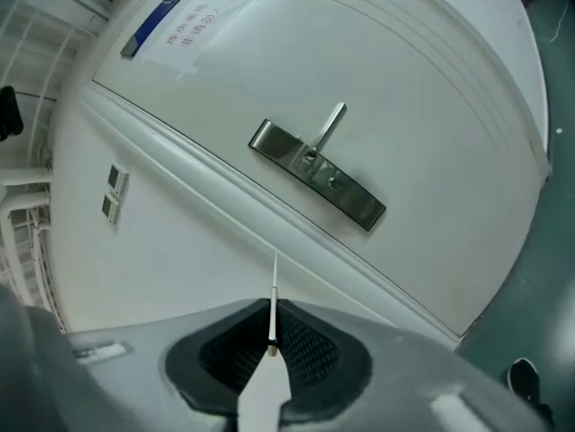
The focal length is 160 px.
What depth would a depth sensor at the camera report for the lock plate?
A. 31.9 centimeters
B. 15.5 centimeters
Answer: A.
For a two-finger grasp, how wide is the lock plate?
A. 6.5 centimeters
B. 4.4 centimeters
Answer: A.
